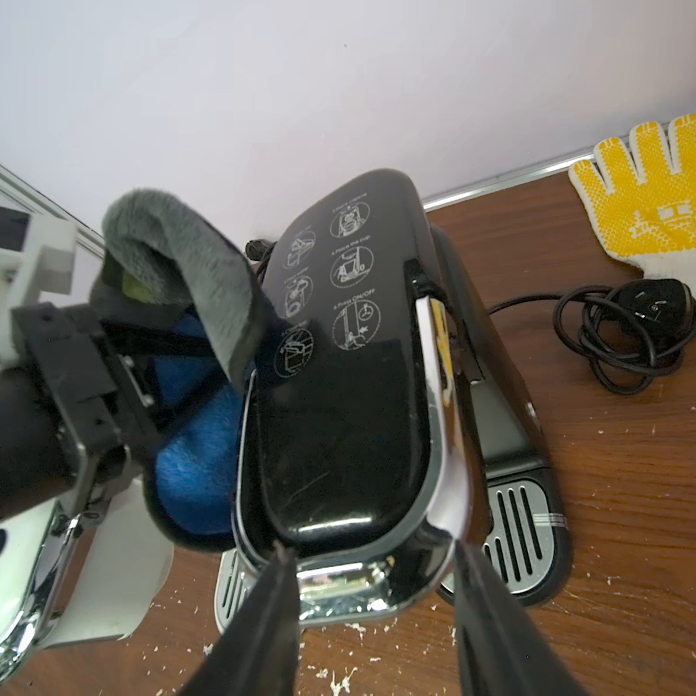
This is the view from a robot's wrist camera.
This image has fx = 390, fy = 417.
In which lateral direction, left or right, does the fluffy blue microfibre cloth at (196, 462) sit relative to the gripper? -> Left, that's it.
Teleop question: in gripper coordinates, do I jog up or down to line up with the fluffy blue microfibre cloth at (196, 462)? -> Shift down.
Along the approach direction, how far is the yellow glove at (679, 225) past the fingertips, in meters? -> It's 0.30 m.
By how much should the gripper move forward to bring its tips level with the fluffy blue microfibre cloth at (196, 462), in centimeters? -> 9 cm more.
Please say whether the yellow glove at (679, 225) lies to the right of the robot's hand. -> Yep.
